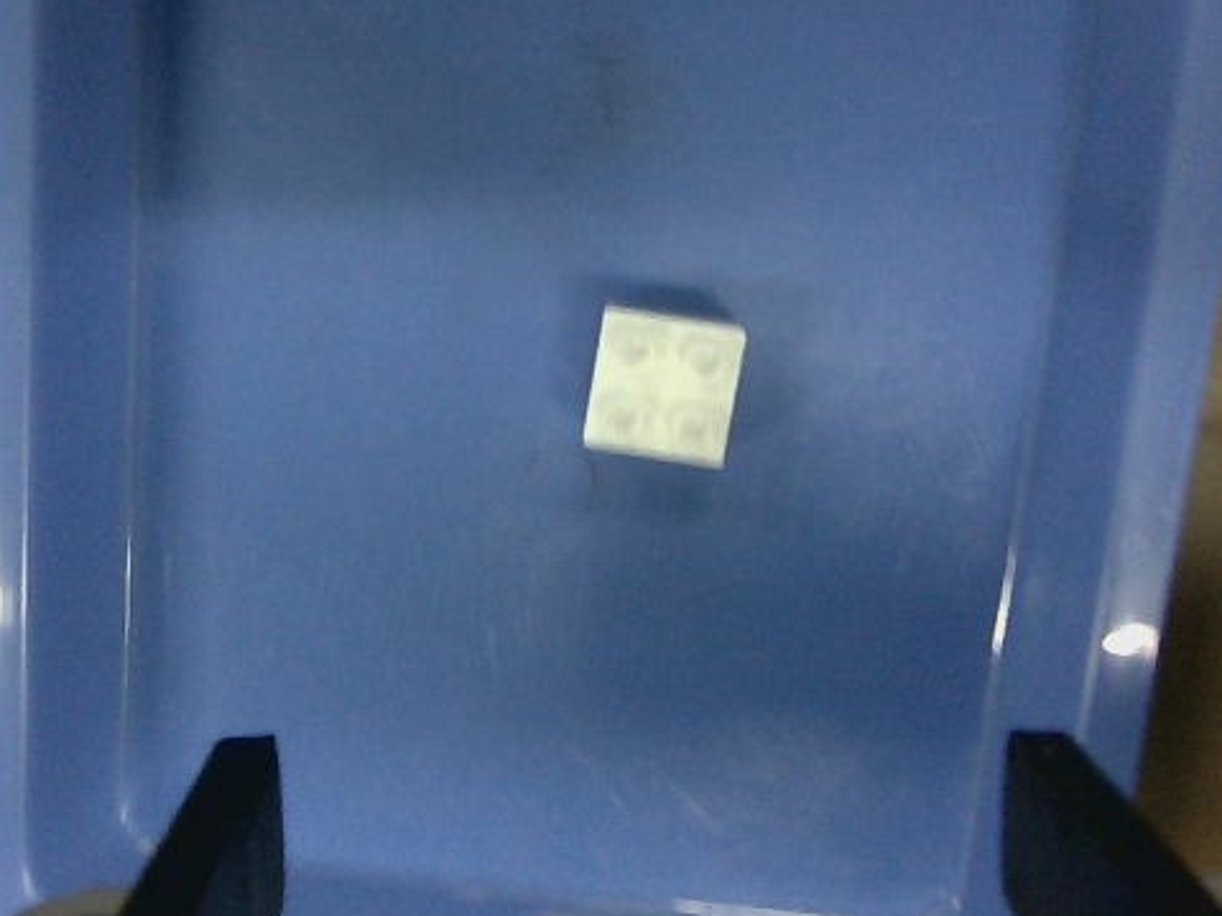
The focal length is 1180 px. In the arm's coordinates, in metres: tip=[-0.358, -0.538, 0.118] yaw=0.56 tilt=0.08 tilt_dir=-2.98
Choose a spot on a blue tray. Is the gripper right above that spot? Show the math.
Blue tray: at (437, 34)
Where the gripper would land: (651, 516)
Error right in the picture ≈ -0.049 m
Error up in the picture ≈ 0.117 m
Picture right, in the arm's axes = (cos(yaw), sin(yaw)) = (cos(0.56), sin(0.56)) = (0.847, 0.531)
Picture up, in the arm's axes = (-sin(yaw), cos(yaw)) = (-0.531, 0.847)
Move = error right * picture right + error up * picture up = -0.049 * (0.847, 0.531) + 0.117 * (-0.531, 0.847) = (-0.104, 0.073) m
Goal = tip + move = (-0.358, -0.538) + (-0.104, 0.073) = (-0.462, -0.465) m
Distance to move = sqrt((-0.104)^2 + 0.073^2) = 0.127 m
Lined up (within 0.02 m)? 0.127 >= 0.02, so no
